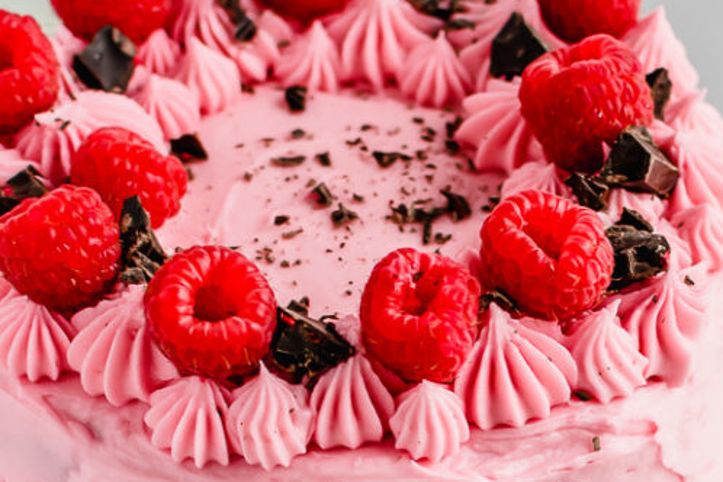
For a two-finger grasp, how wide is the raspberry @ (420, 315)? Tell me briefly. From the image, the width of the raspberry @ (420, 315) is estimated at 21 millimeters.
What is the real-world size of the pink frosting @ (80, 125) at its longest? Tell me briefly. Measured end to end, the pink frosting @ (80, 125) is approximately 25 millimeters.
Find the real distance, not the image one, between the raspberry @ (420, 315) and the pink frosting @ (80, 125). Tell me briefly. The actual distance between the raspberry @ (420, 315) and the pink frosting @ (80, 125) is close to 89 millimeters.
